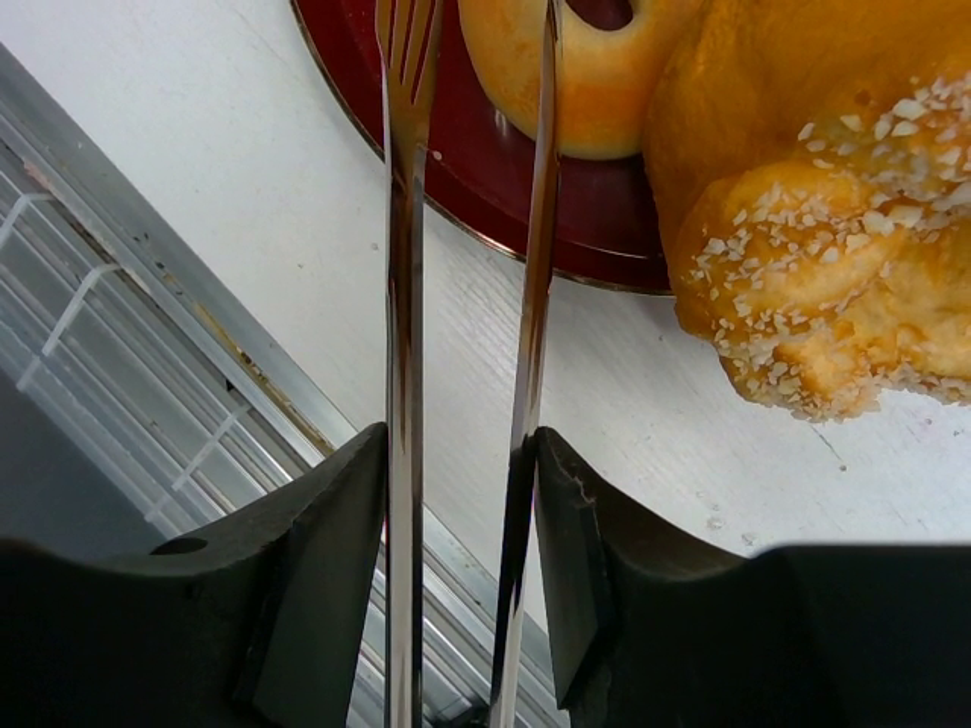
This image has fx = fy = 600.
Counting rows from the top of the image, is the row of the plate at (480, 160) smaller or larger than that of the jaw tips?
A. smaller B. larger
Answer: A
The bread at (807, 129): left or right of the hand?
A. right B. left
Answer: A
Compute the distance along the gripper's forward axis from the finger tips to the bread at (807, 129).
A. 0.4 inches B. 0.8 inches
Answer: B
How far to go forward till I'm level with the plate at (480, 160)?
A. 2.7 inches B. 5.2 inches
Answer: B
